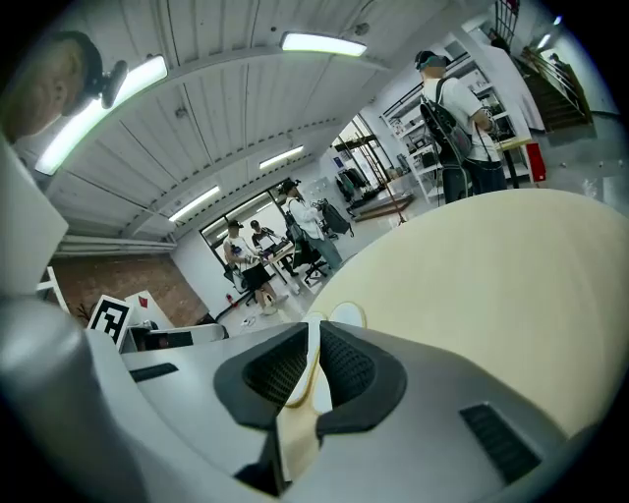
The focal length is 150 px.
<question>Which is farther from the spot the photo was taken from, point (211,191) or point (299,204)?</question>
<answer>point (211,191)</answer>
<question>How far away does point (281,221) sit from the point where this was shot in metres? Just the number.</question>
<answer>4.60</answer>
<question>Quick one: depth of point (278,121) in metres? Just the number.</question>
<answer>2.32</answer>
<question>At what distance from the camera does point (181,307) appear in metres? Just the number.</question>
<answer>2.69</answer>
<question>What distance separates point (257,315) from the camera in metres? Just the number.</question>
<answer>2.61</answer>
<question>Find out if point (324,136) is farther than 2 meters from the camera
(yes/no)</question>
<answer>yes</answer>
